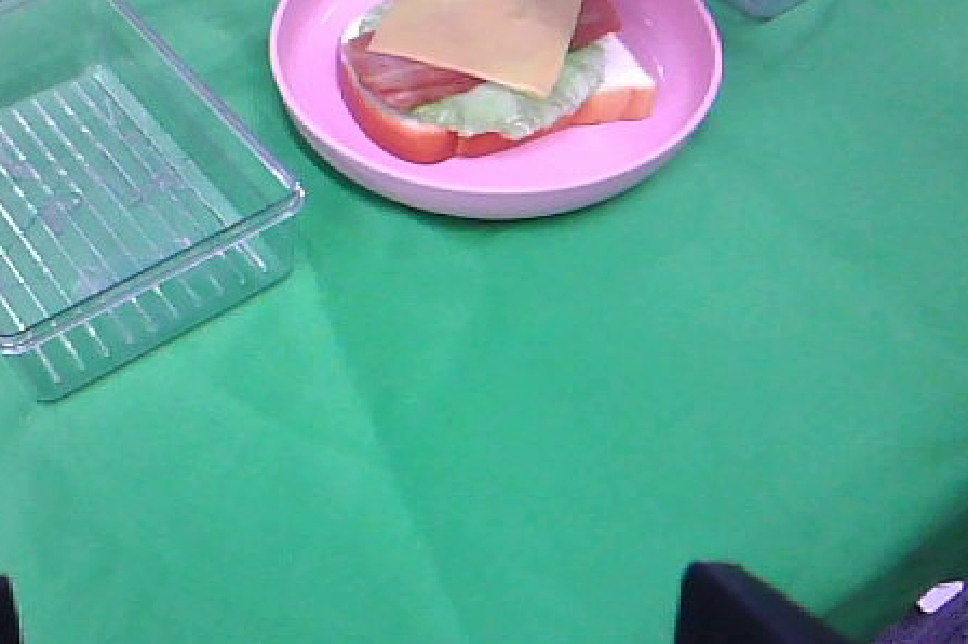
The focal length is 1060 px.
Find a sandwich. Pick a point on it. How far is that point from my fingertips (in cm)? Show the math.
Where the fingertips would meet: pixel (342, 643), depth ≈ 12.1 cm
Sandwich: pixel (485, 59), depth ≈ 49.3 cm
Ahead = object depth - fingertip depth = 49.3 - 12.1 = 37.2 cm
Right of the fingertips ≈ 6.5 cm
Down from the fingertips ≈ -17.2 cm
Total distance = √(ahead² + right² + down²) = √(37.2² + 6.5² + (-17.2)²) = 41.5 cm
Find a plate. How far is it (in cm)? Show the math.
Pixel: (575, 167)
Opposite edges: (271, 61), (720, 61)
Span in the image = 720 - 271 = 449 px
True span ≈ 20.8 cm
Distance from the camera = focal length × true span / span in the image = 1060 × 20.8 / 449 = 49.1 cm
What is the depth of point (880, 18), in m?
0.556
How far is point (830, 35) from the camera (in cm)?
54.9
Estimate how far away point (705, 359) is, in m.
0.432
